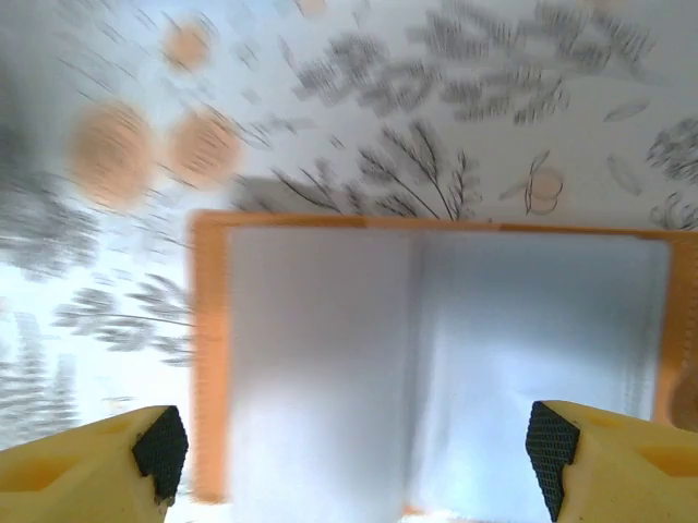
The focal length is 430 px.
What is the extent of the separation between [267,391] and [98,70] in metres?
0.141

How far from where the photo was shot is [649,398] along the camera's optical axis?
0.402 ft

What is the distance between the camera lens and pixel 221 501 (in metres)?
0.172

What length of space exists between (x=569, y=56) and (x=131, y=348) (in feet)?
0.625

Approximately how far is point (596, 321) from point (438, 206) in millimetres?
58

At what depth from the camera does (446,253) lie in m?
0.132

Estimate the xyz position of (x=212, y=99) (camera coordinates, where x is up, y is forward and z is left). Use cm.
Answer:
(5.9, 15.5, 5.1)

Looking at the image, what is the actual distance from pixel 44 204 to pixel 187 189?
0.070 metres

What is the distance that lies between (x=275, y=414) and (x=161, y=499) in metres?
0.072

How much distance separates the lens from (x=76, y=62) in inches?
6.58

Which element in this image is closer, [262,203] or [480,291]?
[480,291]

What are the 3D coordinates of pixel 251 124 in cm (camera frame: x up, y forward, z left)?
(4.9, 15.2, 3.6)

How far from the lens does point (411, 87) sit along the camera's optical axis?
138mm

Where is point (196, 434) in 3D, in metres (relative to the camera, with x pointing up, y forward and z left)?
(-0.070, 0.171, 0.063)

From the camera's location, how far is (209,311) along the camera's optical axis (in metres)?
0.162

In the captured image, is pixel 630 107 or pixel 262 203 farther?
pixel 262 203

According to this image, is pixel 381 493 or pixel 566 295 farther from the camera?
pixel 381 493

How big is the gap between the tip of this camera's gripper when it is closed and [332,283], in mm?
56

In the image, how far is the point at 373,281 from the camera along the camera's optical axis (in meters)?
0.137

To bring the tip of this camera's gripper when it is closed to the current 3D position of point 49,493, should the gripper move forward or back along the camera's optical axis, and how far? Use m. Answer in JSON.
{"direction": "back", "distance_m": 0.035}

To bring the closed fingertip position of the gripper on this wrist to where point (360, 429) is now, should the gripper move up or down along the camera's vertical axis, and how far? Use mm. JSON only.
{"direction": "down", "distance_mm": 21}

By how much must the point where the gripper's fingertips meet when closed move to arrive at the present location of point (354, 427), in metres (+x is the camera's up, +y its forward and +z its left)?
(-0.021, 0.050, 0.000)

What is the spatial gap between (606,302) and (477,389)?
4.6 cm

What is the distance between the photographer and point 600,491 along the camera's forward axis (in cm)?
6.9

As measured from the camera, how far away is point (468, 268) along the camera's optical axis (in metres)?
0.131
